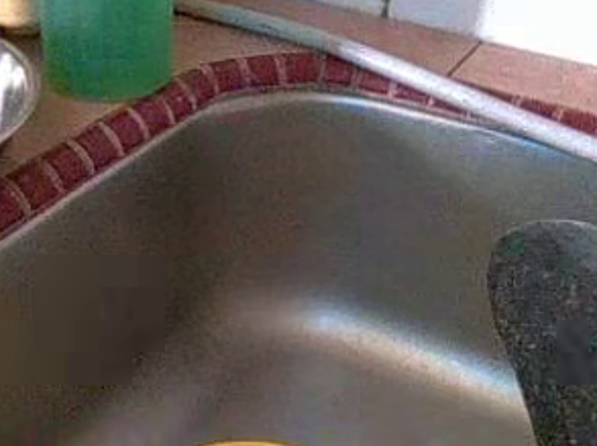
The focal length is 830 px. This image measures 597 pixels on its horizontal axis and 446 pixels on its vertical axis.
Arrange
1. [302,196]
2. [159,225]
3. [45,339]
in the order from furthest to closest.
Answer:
[302,196] → [159,225] → [45,339]

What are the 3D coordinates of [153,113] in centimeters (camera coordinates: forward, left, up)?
(36.0, 6.5, 4.9)

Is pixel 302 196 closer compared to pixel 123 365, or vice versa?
pixel 123 365

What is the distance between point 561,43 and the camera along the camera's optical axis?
0.45 meters

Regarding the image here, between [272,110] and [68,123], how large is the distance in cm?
10.8

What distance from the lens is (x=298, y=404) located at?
41.7 centimetres

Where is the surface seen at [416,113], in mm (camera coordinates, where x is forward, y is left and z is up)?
(395, -54, 52)

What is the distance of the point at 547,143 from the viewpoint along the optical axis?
0.38 m

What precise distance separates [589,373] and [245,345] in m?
0.36

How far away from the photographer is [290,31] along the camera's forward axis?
423 millimetres

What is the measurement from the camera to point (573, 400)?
0.09 m

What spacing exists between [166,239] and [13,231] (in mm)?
106

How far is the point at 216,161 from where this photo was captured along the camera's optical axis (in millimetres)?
395

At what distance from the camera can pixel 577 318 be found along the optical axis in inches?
3.47

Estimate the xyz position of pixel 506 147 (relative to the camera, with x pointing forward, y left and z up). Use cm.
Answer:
(38.2, -9.1, 3.4)

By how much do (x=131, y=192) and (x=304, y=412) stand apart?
14.7cm

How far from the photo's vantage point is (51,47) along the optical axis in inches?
13.66

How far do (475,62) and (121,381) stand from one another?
238 millimetres

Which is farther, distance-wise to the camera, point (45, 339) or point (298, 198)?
point (298, 198)

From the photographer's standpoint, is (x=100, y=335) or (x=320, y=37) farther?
(x=320, y=37)

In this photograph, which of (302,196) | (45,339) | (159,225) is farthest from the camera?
(302,196)

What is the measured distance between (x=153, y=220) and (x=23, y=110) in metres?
0.10

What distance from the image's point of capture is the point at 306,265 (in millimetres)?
441
